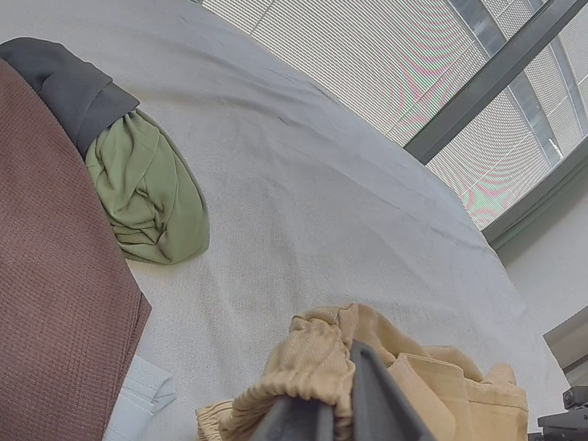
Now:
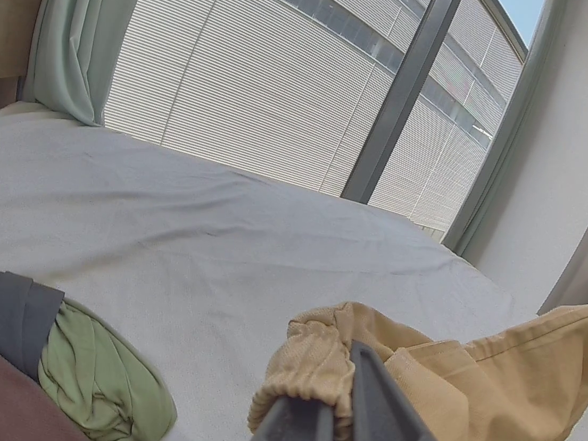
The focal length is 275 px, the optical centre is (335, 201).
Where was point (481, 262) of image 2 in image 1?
[509, 265]
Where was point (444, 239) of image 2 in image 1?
[484, 229]
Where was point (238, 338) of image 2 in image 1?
[285, 209]
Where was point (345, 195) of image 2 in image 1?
[406, 149]
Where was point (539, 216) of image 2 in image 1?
[580, 248]
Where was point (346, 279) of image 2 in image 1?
[392, 212]
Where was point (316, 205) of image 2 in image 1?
[380, 143]
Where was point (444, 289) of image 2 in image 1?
[473, 266]
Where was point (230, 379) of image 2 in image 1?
[267, 239]
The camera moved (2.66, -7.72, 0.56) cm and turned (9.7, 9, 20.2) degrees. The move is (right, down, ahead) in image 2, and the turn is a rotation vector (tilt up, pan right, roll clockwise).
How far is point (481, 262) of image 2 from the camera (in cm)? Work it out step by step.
Match in image 1: (509, 265)
Lens distortion: too large to triangulate
Depth ~ 197.4 cm
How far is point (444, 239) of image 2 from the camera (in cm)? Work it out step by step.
Match in image 1: (484, 229)
Lens distortion: too large to triangulate
Depth ~ 203.4 cm
